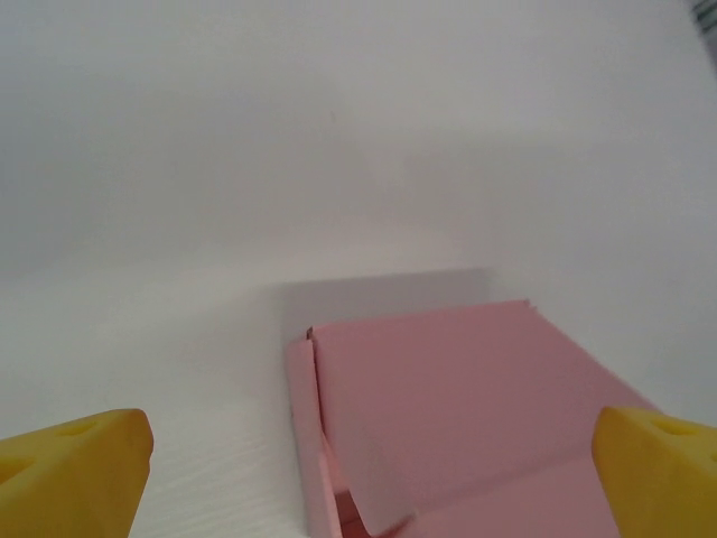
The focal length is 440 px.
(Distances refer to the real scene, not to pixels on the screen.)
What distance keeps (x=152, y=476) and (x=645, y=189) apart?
0.480 metres

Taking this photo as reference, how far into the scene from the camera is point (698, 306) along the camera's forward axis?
16.45 inches

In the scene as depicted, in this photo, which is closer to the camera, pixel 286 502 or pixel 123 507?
pixel 123 507

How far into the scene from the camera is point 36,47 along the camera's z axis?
0.772ft

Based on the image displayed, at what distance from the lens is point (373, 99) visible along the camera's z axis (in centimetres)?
32.1

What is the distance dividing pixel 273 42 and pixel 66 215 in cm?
17.5

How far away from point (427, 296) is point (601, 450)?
8.18 inches

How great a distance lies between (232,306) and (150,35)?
17.3 centimetres

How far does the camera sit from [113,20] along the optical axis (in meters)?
0.257

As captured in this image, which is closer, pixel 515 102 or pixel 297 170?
pixel 297 170

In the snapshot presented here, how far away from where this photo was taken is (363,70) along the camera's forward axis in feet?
1.064

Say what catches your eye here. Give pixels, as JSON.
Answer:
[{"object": "box", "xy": [471, 416]}]

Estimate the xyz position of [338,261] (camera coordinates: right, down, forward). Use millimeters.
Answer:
(-10, -5, 276)

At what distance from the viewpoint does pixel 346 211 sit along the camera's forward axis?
0.288 metres

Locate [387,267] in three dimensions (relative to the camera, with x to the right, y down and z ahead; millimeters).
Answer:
(21, -1, 289)

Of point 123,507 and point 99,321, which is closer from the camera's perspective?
point 123,507

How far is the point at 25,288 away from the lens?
8.10 inches

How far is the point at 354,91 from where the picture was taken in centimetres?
31.6
